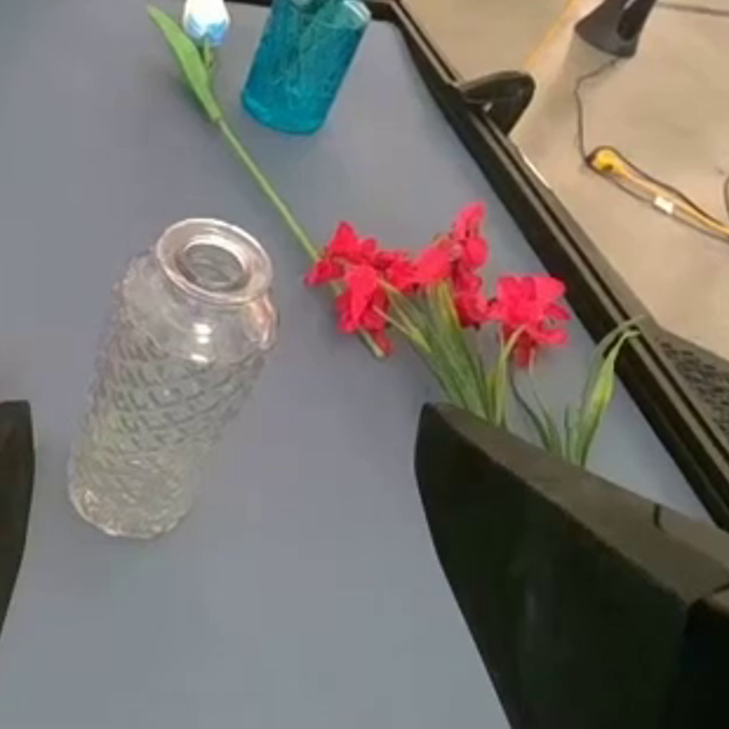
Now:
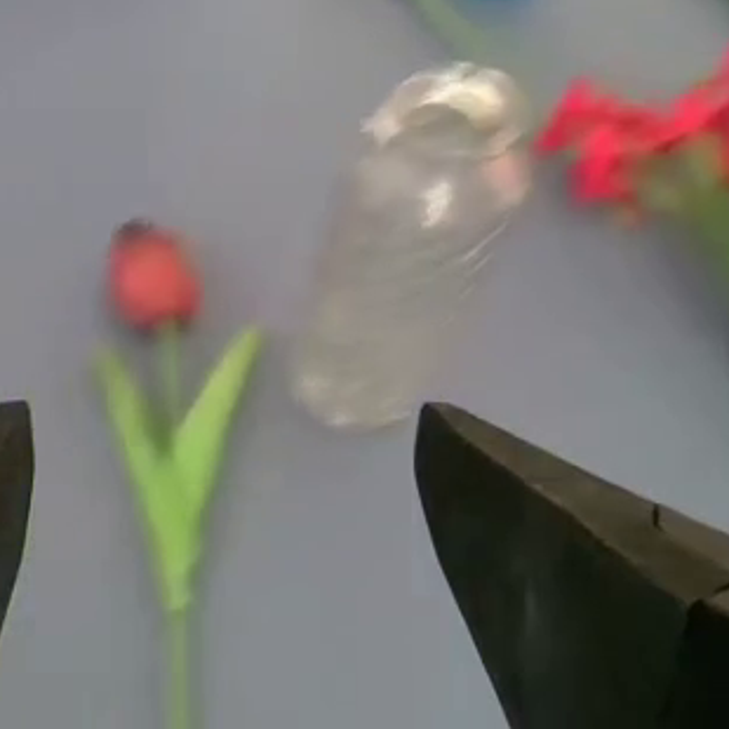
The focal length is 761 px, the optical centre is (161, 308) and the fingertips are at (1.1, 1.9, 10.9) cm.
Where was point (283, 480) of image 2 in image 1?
[62, 582]
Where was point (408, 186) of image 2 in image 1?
[174, 320]
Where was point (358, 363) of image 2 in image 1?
[131, 477]
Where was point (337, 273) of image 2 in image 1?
[110, 393]
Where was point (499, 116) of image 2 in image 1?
[249, 267]
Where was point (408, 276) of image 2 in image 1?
[173, 402]
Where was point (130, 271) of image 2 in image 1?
out of view
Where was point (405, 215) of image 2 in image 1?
[171, 345]
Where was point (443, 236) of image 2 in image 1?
[203, 368]
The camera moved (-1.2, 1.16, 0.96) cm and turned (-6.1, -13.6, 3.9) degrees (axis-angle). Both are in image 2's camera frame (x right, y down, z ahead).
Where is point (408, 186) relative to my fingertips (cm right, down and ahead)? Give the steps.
In image 1: (174, 320)
Lens distortion: small
Without the rotation = (174, 320) rotated by (6.1, 13.6, -3.9) degrees = (357, 230)
Parallax in x = 357 - 408 = -51 px
Pixels from centre = 357 - 161 = 196 px
Depth = (focal length * move right - pixels from centre * move ahead) / parallax = (761 * (-1.2) - 196 * 0.96) / (-51) = (-913.2 - 188.16) / (-51) = -1101.36 / (-51) = 21.6 cm
Right of the camera = (x - centre x) * depth / focal length = (408 - 161) * 21.6 / 761 = 7.0 cm
Down from the camera = (y - centre y) * depth / focal length = (186 - 308) * 21.6 / 761 = -3.5 cm
Offset = (right, down, depth) - fingertips = (7.0, -3.5, 21.6) - (1.1, 1.9, 10.9) = (5.9, -5.4, 10.7) cm
Would closing now pinch that exact spot? no
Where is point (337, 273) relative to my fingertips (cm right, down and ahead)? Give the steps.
In image 1: (110, 393)
Lens distortion: small
Without the rotation = (110, 393) rotated by (6.1, 13.6, -3.9) degrees = (295, 309)
Parallax in x = 295 - 337 = -42 px
Pixels from centre = 295 - 161 = 134 px
Depth = (focal length * move right - pixels from centre * move ahead) / parallax = (761 * (-1.2) - 134 * 0.96) / (-42) = (-913.2 - 128.64) / (-42) = -1041.84 / (-42) = 24.8 cm
Right of the camera = (x - centre x) * depth / focal length = (337 - 161) * 24.8 / 761 = 5.7 cm
Down from the camera = (y - centre y) * depth / focal length = (273 - 308) * 24.8 / 761 = -1.1 cm
Offset = (right, down, depth) - fingertips = (5.7, -1.1, 24.8) - (1.1, 1.9, 10.9) = (4.6, -3.0, 13.9) cm
Would closing now pinch that exact spot? no
